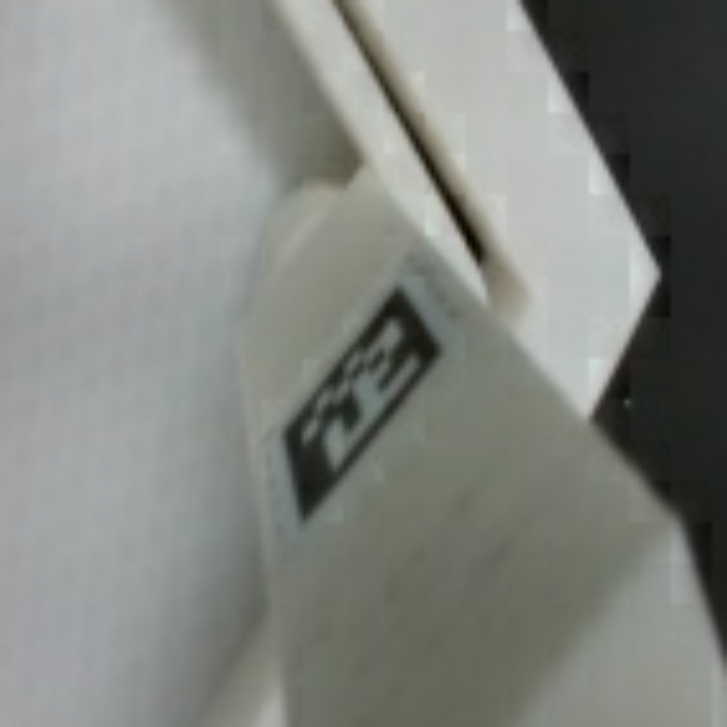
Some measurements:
distance from camera to the spot at [529, 596]?
[A] 6 cm
[B] 9 cm
-> A
What's the range from the camera to the spot at [453, 299]?
[A] 10 cm
[B] 15 cm
[C] 24 cm
[D] 37 cm
-> A
Find the depth of the spot at [202, 555].
[A] 9 cm
[B] 36 cm
[C] 19 cm
-> C
Is it the spot at [202, 591] or the spot at [304, 652] that's farther from the camera?
[A] the spot at [202, 591]
[B] the spot at [304, 652]
-> A
What depth does the camera see the spot at [171, 432] at?
[A] 8 cm
[B] 39 cm
[C] 18 cm
-> C
Find the depth of the spot at [248, 156].
[A] 18 cm
[B] 9 cm
-> A
